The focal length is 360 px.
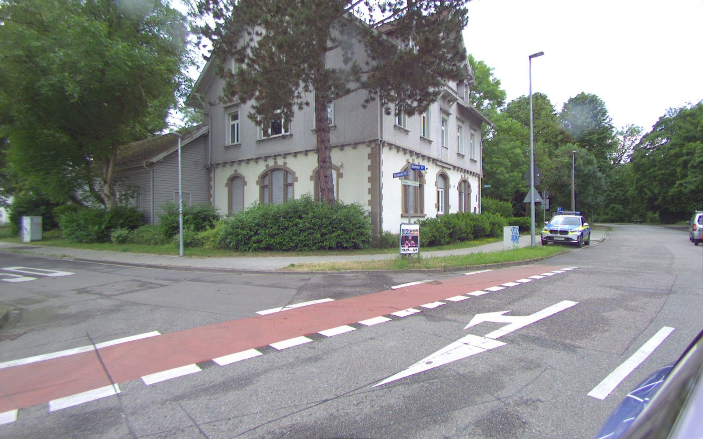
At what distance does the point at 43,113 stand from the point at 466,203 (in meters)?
25.8

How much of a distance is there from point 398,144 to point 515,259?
26.5 feet

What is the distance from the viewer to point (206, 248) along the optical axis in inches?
594

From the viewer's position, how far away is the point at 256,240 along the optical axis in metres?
13.8

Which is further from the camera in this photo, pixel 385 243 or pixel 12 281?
pixel 385 243

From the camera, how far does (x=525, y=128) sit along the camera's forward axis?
39687mm

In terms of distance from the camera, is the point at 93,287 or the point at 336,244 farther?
the point at 336,244

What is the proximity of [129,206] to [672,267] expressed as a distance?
80.6 ft

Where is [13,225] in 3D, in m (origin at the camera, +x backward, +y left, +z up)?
(-26.23, 24.03, -0.74)

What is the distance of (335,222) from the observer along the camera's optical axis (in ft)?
45.5

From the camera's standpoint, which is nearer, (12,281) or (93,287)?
(93,287)

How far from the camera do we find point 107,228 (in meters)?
20.1

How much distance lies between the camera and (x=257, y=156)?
68.5ft

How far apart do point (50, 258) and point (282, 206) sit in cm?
996

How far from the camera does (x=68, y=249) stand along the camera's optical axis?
17538 millimetres

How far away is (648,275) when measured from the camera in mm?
8881

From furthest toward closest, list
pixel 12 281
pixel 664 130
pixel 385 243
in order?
pixel 664 130, pixel 385 243, pixel 12 281

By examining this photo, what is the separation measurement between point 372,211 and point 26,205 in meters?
26.1

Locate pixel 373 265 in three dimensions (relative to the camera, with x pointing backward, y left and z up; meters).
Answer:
(-10.52, -0.77, -1.40)

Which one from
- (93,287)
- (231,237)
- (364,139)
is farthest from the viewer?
(364,139)

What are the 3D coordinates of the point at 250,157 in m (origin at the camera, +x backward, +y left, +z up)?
(-21.22, 5.61, 3.27)

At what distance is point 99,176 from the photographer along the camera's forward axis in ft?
71.2

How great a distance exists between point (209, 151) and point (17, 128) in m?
9.49
